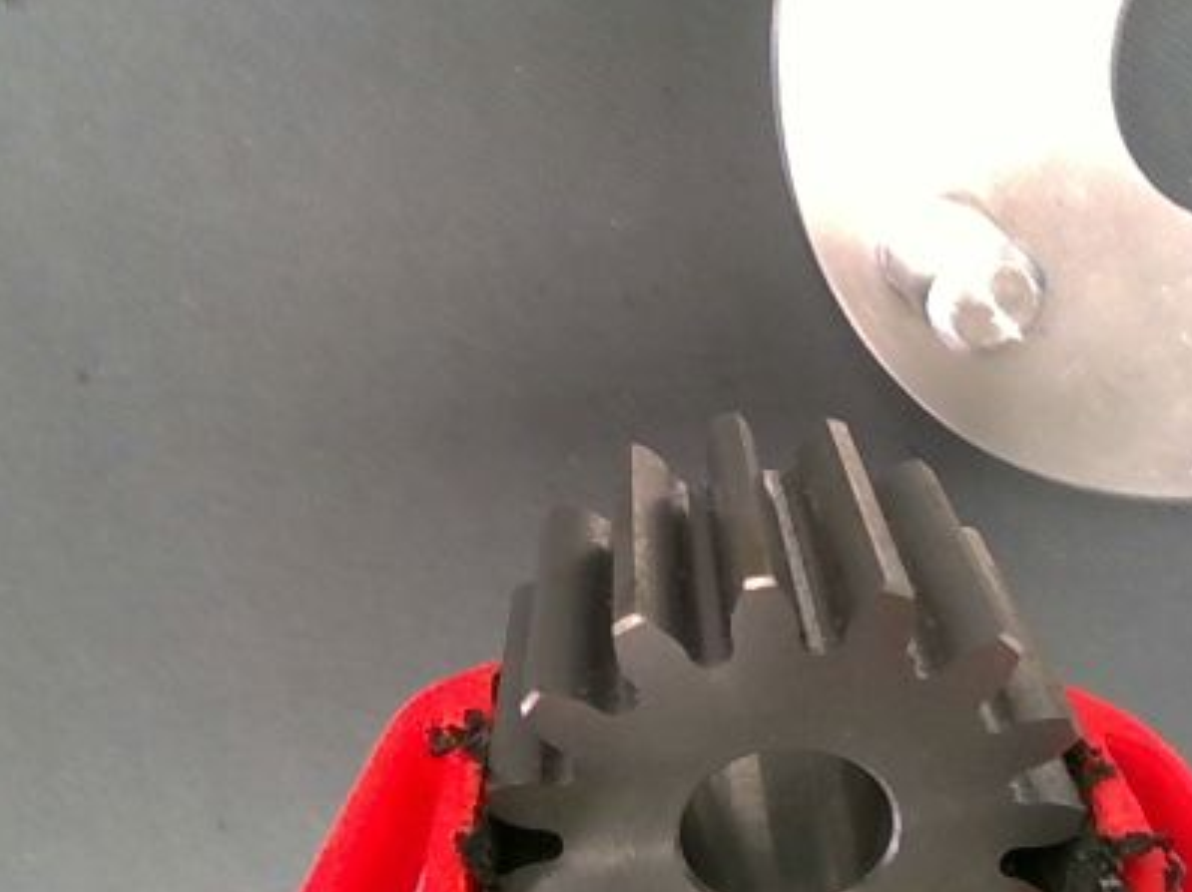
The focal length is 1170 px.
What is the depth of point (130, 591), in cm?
18.8
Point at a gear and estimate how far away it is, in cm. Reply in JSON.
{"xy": [786, 728], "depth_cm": 7.7}
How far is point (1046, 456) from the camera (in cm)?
18.0
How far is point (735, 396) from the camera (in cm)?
17.9
